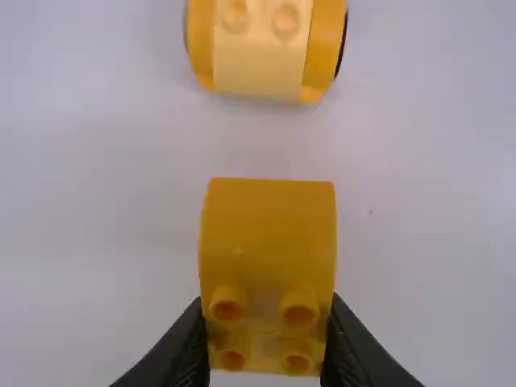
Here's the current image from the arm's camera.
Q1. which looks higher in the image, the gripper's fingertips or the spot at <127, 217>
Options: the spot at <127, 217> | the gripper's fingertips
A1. the spot at <127, 217>

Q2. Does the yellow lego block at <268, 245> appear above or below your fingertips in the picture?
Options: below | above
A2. above

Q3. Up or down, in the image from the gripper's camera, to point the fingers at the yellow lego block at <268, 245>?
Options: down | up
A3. up

